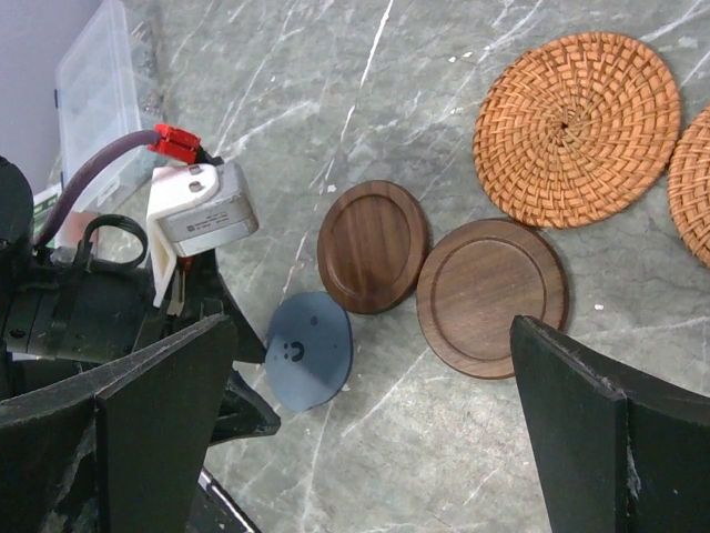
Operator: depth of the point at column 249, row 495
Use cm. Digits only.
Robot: 37.6
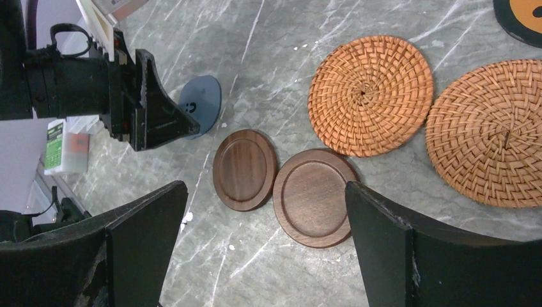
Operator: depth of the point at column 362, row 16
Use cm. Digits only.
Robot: 25.4
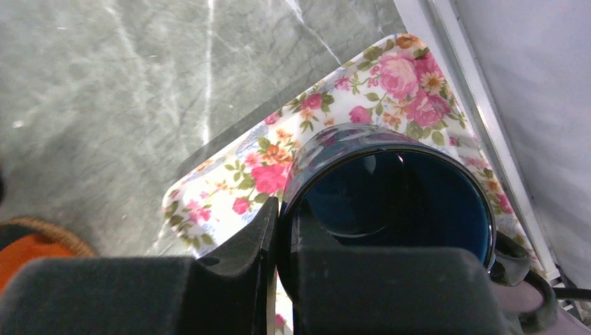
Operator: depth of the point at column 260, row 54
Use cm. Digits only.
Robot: 20.4
